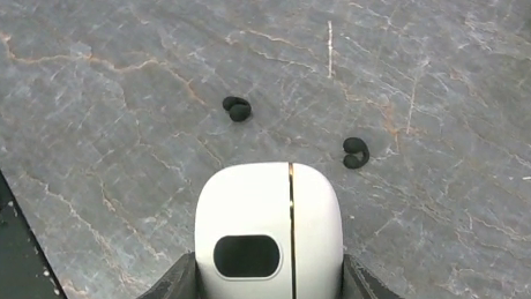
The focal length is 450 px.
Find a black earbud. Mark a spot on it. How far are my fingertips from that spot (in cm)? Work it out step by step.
Where the fingertips would meet: at (272, 267), depth ≈ 14.9 cm
Black earbud: at (353, 146), depth ≈ 37.2 cm
Ahead = object depth - fingertip depth = 37.2 - 14.9 = 22.3 cm
Right of the fingertips ≈ 6.4 cm
Down from the fingertips ≈ -6.9 cm
Straight-line distance = √(ahead² + right² + down²) = √(22.3² + 6.4² + (-6.9)²) = 24.2 cm
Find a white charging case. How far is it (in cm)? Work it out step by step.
Pixel: (269, 219)
Edges: (195, 249), (342, 249)
Span in pixels = 342 - 195 = 147 px
True span ≈ 4.3 cm
Depth = focal length × true span / span in pixels = 450 × 4.3 / 147 = 13.2 cm
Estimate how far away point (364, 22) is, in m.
0.439
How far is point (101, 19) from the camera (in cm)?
46.2
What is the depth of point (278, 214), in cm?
12.7
